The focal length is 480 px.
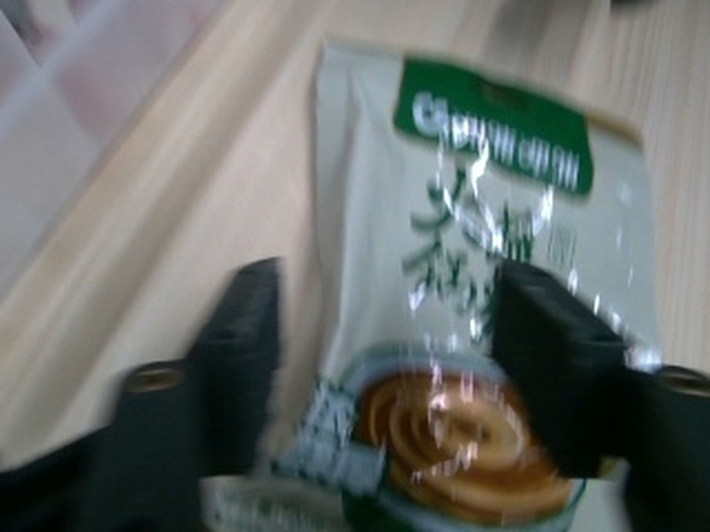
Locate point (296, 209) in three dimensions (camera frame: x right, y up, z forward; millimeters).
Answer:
(-18, 18, 151)

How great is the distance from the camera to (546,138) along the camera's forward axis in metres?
0.168

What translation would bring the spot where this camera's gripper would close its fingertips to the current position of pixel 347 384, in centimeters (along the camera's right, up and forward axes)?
(-0.9, -2.2, 0.6)

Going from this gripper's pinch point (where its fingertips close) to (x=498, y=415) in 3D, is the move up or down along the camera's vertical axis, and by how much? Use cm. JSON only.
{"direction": "down", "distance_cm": 2.7}

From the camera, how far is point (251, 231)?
5.72 inches

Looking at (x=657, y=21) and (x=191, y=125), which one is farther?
(x=657, y=21)

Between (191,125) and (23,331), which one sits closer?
(23,331)

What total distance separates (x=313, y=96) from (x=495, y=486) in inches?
5.23

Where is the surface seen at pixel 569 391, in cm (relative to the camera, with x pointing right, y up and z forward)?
(3.2, -1.9, 7.2)

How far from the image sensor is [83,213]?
13.7cm

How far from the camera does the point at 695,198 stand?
186mm

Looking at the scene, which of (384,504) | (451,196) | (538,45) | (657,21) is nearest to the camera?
(384,504)

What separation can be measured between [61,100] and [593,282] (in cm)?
15.9

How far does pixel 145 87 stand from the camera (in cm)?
14.6

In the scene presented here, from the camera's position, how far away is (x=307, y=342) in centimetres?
13.6

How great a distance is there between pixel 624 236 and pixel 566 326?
0.116 meters

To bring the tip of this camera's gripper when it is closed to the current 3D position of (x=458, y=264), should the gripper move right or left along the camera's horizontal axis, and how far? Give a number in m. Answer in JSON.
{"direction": "right", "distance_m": 0.022}

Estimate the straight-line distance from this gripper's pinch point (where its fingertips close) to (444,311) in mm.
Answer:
24

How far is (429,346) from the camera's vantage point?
12.5 centimetres

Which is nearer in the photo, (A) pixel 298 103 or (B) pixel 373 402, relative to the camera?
(B) pixel 373 402

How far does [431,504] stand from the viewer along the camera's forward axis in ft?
0.364

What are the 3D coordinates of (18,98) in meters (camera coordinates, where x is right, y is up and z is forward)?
(-0.065, 0.032, 0.091)

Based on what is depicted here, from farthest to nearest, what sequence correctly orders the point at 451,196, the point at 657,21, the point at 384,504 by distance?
the point at 657,21
the point at 451,196
the point at 384,504

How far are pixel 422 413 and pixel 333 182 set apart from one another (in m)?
0.076

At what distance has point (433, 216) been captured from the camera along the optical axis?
0.472ft

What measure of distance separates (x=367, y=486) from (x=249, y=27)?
0.515 ft
